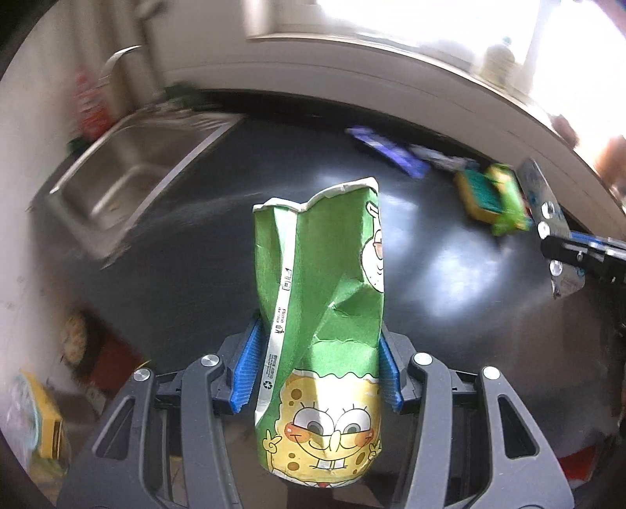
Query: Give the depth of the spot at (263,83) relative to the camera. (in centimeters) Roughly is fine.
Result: About 43 centimeters.
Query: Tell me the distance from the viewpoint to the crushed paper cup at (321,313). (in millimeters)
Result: About 88 millimeters.
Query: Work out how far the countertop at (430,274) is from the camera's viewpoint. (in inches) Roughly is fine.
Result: About 11 inches.
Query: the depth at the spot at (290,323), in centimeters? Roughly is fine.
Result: About 9 centimeters.
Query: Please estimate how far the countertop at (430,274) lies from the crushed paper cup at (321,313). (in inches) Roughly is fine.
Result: About 9 inches.
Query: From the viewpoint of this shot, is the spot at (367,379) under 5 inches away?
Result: Yes.
